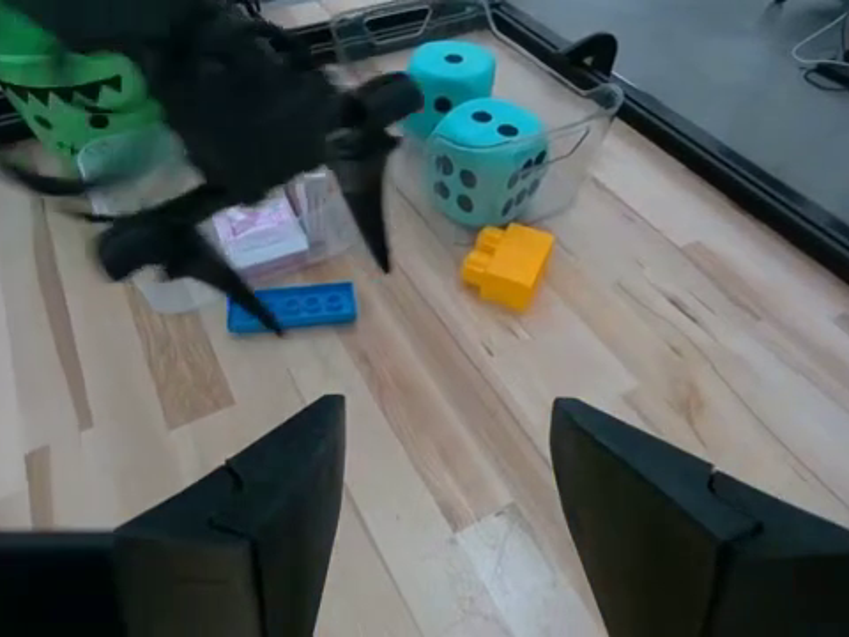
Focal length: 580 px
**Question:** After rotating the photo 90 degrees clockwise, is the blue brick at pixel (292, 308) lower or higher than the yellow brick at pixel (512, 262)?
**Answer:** Higher

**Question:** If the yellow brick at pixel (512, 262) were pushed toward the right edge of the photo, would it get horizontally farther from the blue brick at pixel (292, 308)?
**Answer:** Yes

